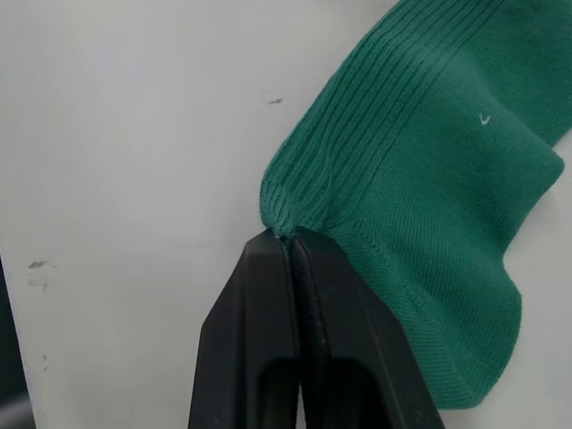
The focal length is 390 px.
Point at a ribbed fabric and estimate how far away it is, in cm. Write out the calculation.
Location: (420, 160)
Edges: (295, 127), (541, 195)
Span in the image = sqrt((541 - 295)^2 + (195 - 127)^2) = 255 px
Real span: about 7.4 cm
Depth = focal length * real span / span in the image = 390 * 7.4 / 255 = 11.3 cm
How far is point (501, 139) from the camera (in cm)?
10.9
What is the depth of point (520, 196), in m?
0.11
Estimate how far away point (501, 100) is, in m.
0.12
